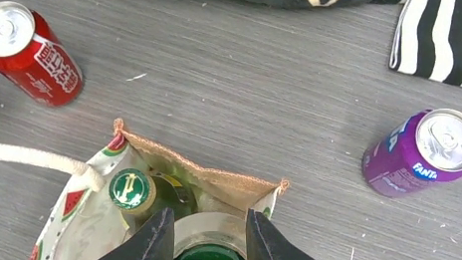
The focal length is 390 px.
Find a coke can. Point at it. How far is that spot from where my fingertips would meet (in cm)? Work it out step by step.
Where the fingertips would meet: pixel (210, 219), depth ≈ 14.9 cm
Coke can: pixel (16, 39), depth ≈ 34.2 cm
Forward = object depth - fingertip depth = 34.2 - 14.9 = 19.3 cm
Right of the fingertips ≈ -17.3 cm
Down from the fingertips ≈ -13.5 cm
Straight-line distance = sqrt(forward^2 + right^2 + down^2) = sqrt(19.3^2 + (-17.3)^2 + (-13.5)^2) = 29.2 cm
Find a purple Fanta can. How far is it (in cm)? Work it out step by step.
Location: (434, 147)
Edges: (410, 118), (431, 185)
Size in the image = sqrt((431 - 410)^2 + (185 - 118)^2) = 70 px
Actual size ≈ 6.0 cm
Depth = focal length * actual size / size in the image = 390 * 6.0 / 70 = 33.4 cm
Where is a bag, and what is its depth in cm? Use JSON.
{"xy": [80, 232], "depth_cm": 31.0}
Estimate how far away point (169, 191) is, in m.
0.295
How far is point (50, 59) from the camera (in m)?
0.369
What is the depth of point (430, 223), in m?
0.416
